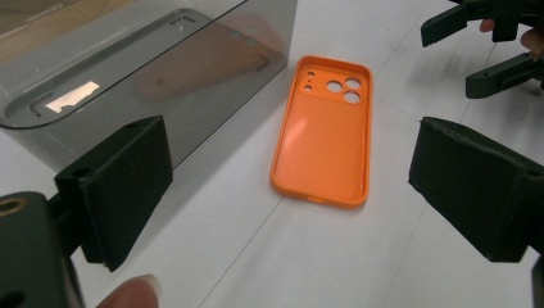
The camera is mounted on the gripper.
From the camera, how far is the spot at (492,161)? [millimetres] I'd estimate 65 mm.
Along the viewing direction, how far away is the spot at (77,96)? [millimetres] About 251 mm.
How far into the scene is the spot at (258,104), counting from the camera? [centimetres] I'd say 26.1 cm.
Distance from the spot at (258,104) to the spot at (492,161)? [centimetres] Roughly 21.1 cm.
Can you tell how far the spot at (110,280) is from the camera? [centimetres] That's 17.2 cm.
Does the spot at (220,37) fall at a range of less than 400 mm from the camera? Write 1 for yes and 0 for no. 1
